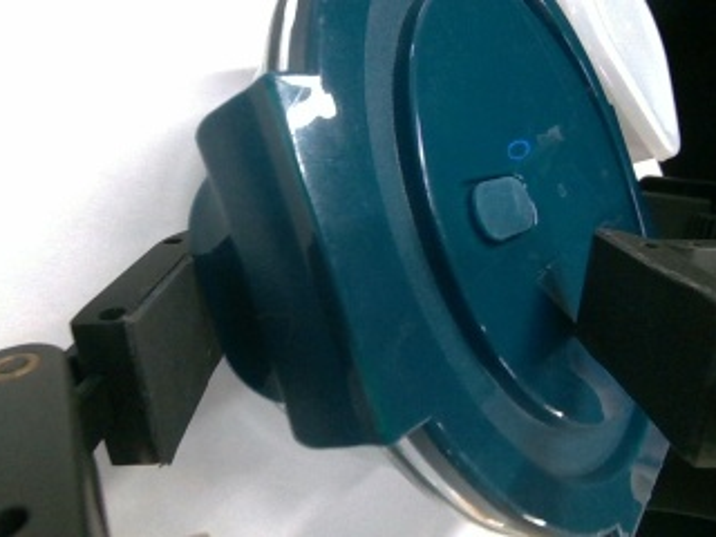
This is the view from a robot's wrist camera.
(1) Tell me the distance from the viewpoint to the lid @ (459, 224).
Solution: 77 millimeters
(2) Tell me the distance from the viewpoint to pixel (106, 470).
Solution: 96 millimeters
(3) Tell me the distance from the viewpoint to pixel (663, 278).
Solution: 76 millimeters
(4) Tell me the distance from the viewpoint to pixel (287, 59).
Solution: 63 millimeters
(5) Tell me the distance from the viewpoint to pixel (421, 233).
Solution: 71 millimeters
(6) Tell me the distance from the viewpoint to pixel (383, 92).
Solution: 71 millimeters
